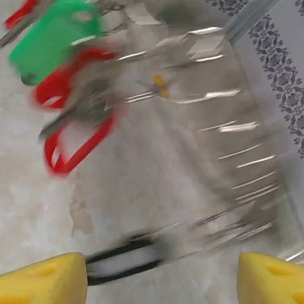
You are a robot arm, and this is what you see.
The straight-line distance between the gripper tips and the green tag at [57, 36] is 10 cm.
